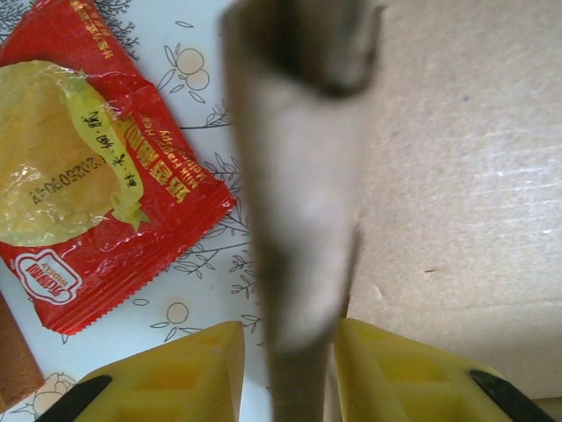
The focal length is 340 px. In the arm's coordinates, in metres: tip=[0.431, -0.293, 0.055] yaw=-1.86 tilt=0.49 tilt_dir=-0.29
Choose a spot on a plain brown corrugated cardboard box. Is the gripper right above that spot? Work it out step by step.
Plain brown corrugated cardboard box: at (459, 272)
Going straight down, the gripper lands at: (290, 307)
Offset right in the picture ~ 0.062 m
Offset up in the picture ~ 0.012 m
Picture right, in the arm's axes = (cos(yaw), sin(yaw)) = (cos(-1.86), sin(-1.86)) = (-0.285, -0.958)
Picture up, in the arm's axes = (-sin(yaw), cos(yaw)) = (0.958, -0.285)
Move = offset right * picture right + offset up * picture up = 0.062 * (-0.285, -0.958) + 0.012 * (0.958, -0.285) = (-0.006, -0.063) m
Target = tip + move = (0.431, -0.293) + (-0.006, -0.063) = (0.425, -0.356) m
Length of the move = sqrt((-0.006)**2 + (-0.063)**2) = 0.063 m
Lined up (within 0.02 m)? 0.063 >= 0.02, so no
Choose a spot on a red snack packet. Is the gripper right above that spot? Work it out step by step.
Red snack packet: at (79, 268)
Going straight down, the gripper lands at: (290, 307)
Offset right in the picture ~ -0.072 m
Offset up in the picture ~ 0.017 m
Picture right, in the arm's axes = (cos(yaw), sin(yaw)) = (cos(-1.86), sin(-1.86)) = (-0.285, -0.958)
Picture up, in the arm's axes = (-sin(yaw), cos(yaw)) = (0.958, -0.285)
Move = offset right * picture right + offset up * picture up = -0.072 * (-0.285, -0.958) + 0.017 * (0.958, -0.285) = (0.037, 0.064) m
Target = tip + move = (0.431, -0.293) + (0.037, 0.064) = (0.468, -0.229) m
Length of the move = sqrt(0.037**2 + 0.064**2) = 0.074 m
Lined up (within 0.02 m)? 0.074 >= 0.02, so no
